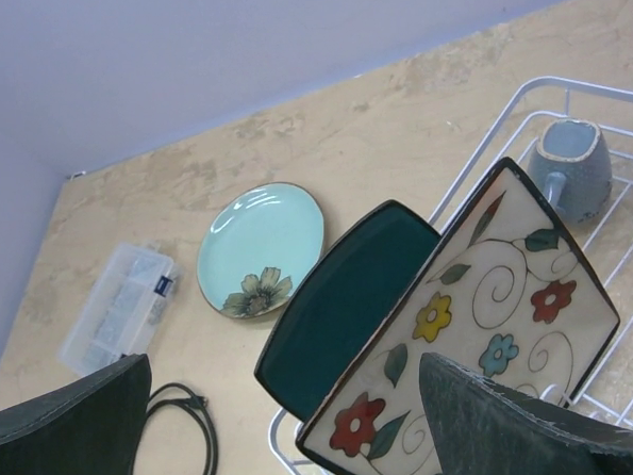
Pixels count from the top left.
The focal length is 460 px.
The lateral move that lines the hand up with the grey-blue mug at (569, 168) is twenty-three centimetres right.
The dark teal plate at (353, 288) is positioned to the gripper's right.
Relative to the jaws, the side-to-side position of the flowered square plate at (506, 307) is fifteen centimetres right.
